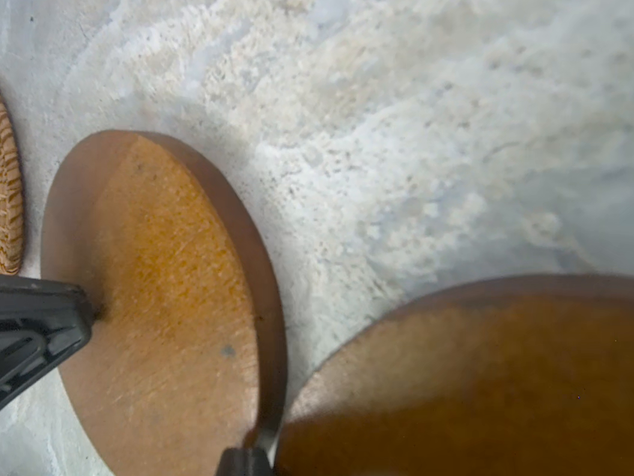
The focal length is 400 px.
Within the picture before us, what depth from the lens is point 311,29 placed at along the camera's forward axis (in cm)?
8.3

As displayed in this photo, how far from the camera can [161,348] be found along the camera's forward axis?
0.341 ft

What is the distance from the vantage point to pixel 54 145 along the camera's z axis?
0.471 ft

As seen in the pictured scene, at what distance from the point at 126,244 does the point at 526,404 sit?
0.096 metres

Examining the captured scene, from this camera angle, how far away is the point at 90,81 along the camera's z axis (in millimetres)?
125

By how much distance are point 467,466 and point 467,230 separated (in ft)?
0.115

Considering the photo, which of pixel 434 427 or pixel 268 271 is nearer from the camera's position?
pixel 434 427

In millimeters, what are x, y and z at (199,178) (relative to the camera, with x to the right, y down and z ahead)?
(-28, -13, 92)

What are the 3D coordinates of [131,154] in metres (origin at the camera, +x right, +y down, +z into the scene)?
(-0.050, -0.021, 0.101)

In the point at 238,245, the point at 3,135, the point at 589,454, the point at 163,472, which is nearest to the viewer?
the point at 589,454

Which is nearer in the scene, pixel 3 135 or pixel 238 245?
pixel 238 245

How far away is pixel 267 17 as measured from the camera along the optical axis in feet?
0.286

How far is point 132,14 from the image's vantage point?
0.109 m

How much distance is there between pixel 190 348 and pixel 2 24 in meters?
0.164

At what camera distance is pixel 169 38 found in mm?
103

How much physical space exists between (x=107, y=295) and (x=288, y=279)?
6.2 centimetres

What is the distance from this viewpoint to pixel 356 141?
81 mm
